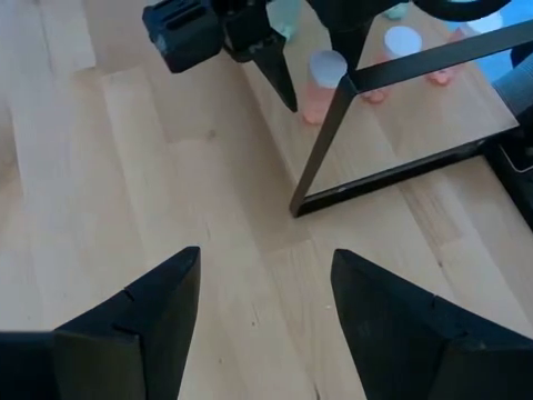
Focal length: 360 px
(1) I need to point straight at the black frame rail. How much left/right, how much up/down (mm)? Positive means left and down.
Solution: -48, -53
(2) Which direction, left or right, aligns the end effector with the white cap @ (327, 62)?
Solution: right
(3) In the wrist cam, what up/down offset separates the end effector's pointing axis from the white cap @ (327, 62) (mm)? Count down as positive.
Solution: -62
